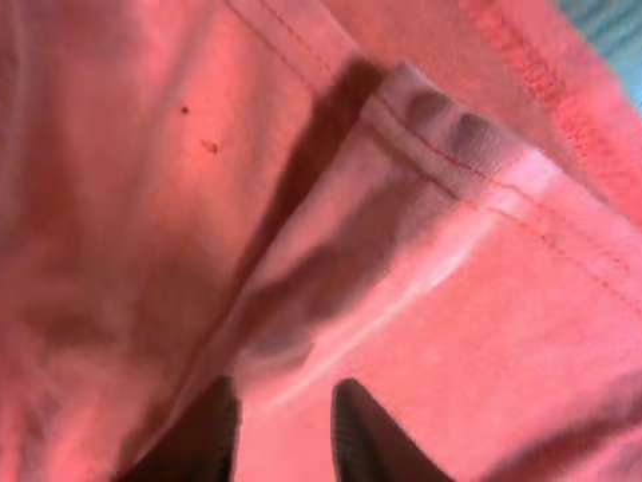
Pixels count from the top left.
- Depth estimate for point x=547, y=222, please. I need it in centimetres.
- Around 10.8 cm
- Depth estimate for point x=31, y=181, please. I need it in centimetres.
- Around 12.2 cm
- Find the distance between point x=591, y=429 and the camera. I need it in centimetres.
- Around 12.2 cm
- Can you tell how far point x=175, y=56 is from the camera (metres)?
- Around 0.104 m
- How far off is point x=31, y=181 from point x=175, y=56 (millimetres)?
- Around 60 mm
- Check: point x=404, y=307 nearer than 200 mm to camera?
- Yes
